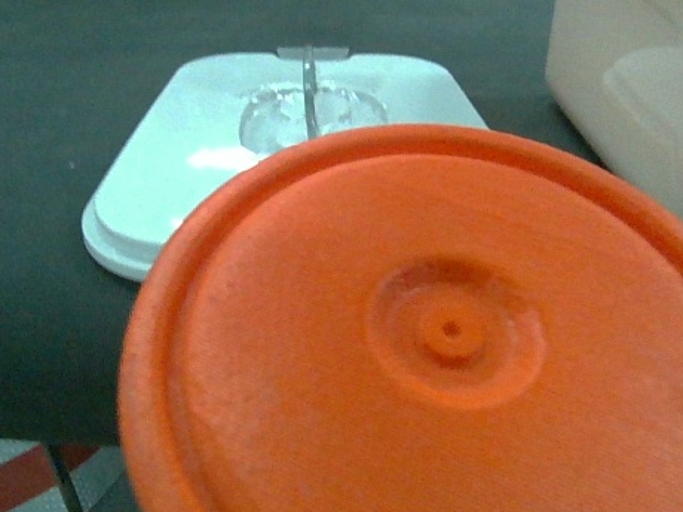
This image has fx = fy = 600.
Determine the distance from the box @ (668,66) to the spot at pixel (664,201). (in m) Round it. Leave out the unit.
0.06
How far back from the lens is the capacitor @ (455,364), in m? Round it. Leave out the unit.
0.07
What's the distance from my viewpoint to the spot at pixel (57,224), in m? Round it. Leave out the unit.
0.31
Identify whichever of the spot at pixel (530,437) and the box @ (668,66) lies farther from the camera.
box @ (668,66)
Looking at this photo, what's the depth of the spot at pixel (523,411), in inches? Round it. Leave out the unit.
3
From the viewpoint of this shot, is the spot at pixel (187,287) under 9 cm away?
Yes.
